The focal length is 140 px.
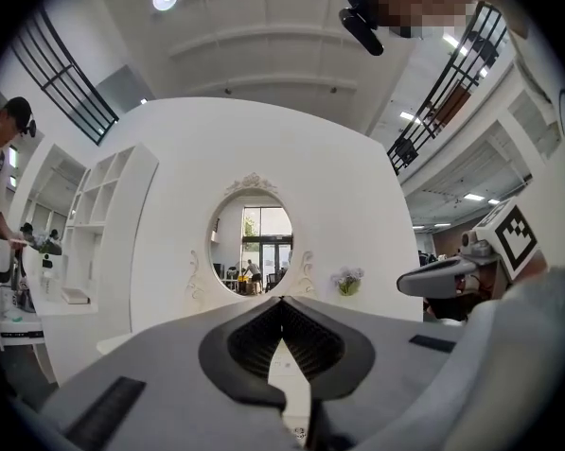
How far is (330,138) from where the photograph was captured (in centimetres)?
98.1

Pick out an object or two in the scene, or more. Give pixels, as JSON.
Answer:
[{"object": "oval mirror", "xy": [251, 242]}]

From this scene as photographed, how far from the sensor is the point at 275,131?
98.8cm

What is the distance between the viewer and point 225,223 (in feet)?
2.538

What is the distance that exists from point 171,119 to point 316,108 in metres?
4.661

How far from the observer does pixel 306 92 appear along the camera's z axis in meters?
3.484

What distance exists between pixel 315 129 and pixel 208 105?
1.224 meters

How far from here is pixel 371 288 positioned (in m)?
0.652

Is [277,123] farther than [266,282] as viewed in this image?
Yes

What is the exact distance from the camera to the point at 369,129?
401.2 cm

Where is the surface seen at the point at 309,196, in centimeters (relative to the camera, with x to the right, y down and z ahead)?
(15.9, -16.9, 80.5)

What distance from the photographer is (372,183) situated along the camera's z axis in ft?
2.810

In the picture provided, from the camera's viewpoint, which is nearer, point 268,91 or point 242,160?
point 242,160

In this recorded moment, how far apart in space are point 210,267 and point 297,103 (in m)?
5.408

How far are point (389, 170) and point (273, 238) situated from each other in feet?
3.322

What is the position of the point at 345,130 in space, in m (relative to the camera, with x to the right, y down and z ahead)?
(0.548, -0.813, 1.033)

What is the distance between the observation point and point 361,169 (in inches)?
35.07

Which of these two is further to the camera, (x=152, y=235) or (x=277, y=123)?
(x=277, y=123)
